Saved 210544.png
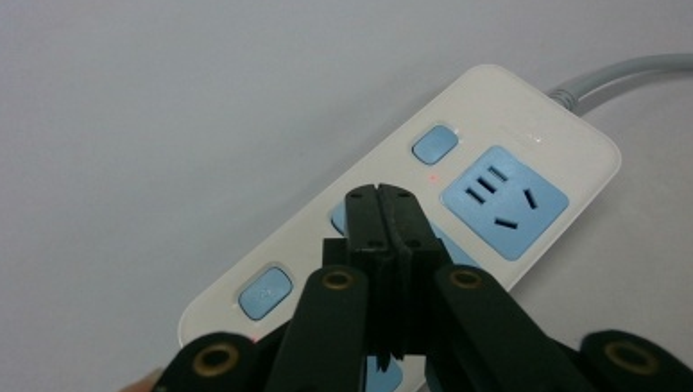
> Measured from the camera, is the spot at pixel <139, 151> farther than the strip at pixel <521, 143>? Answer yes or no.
Yes
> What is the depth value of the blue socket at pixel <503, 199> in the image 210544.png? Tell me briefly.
Somewhere near 14.2 centimeters.
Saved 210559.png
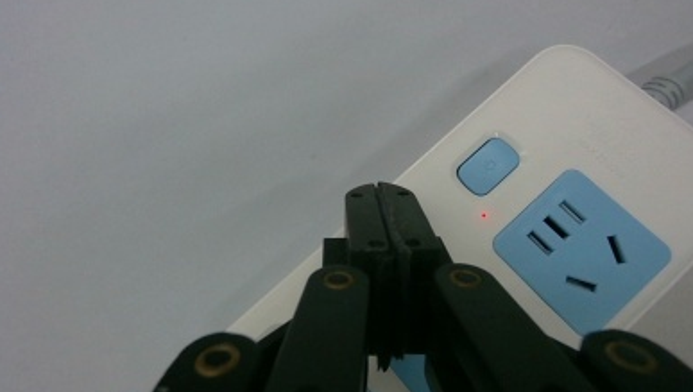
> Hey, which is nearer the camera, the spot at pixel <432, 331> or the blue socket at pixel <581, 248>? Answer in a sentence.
The spot at pixel <432, 331> is closer to the camera.
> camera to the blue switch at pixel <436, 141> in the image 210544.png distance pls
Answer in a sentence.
The camera is 15.4 centimeters from the blue switch at pixel <436, 141> in the image 210544.png.
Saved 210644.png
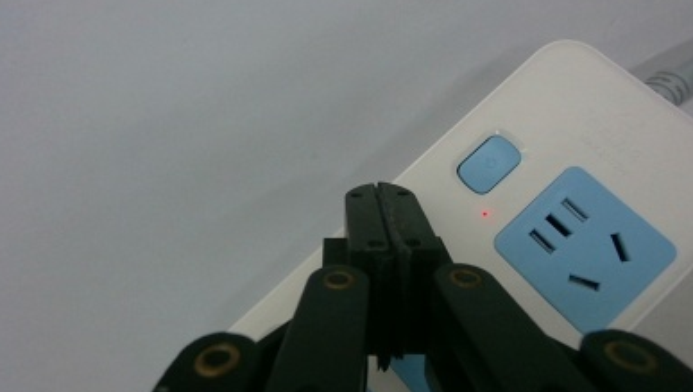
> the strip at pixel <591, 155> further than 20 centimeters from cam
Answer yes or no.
No
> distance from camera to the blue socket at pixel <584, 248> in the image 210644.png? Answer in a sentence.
It's roughly 10.6 centimeters from the lens.
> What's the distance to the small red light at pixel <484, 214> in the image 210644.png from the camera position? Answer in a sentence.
That's 11.1 centimeters.
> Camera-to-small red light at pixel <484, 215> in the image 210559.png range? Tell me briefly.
Maybe 11.2 centimeters.
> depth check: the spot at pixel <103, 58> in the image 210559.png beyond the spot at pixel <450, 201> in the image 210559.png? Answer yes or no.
Yes
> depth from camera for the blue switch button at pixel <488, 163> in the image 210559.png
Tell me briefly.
Estimated at 11.6 centimeters.
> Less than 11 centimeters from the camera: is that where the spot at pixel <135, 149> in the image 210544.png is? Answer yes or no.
No
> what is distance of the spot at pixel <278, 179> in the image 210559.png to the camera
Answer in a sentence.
I'd say 15.3 centimeters.
